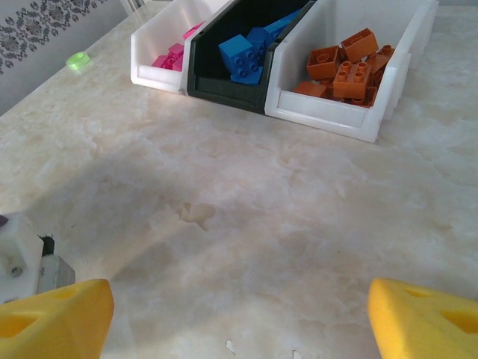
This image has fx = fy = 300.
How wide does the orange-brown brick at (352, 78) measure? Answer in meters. 0.034 meters
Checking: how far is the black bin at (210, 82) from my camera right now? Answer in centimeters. 36.5 centimeters.
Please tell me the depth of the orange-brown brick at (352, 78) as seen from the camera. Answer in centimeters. About 29.8 centimeters from the camera.
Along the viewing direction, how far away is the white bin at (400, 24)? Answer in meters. 0.334 meters, roughly.
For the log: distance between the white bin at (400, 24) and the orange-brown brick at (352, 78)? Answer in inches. About 4.3 inches, straight-line.
